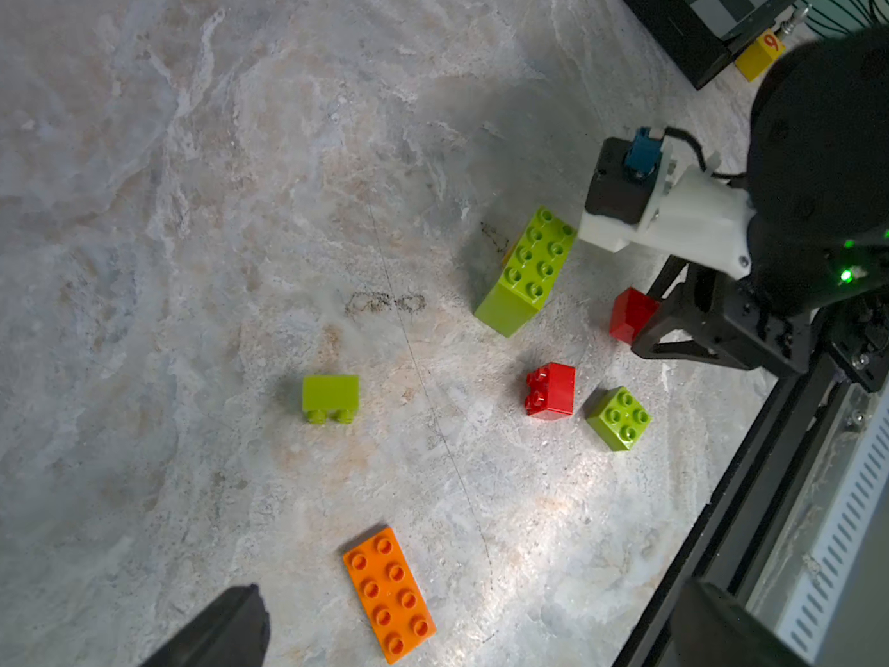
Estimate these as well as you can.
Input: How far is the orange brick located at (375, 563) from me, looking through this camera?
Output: roughly 0.26 metres
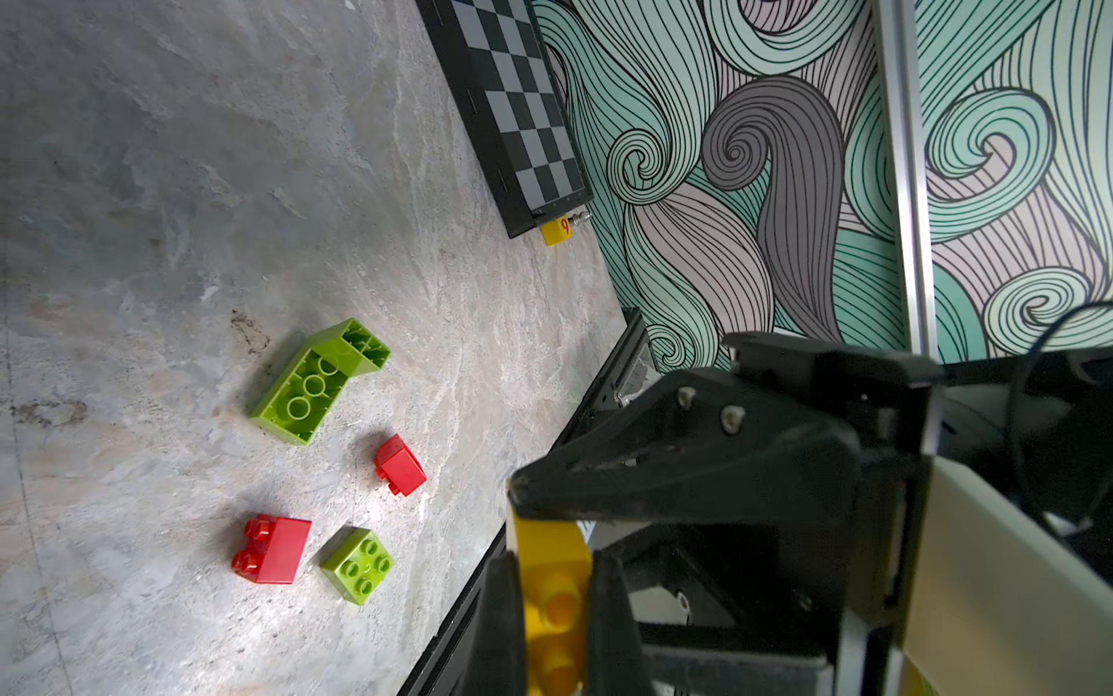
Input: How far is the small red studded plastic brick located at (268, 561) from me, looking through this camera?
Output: roughly 0.21 metres
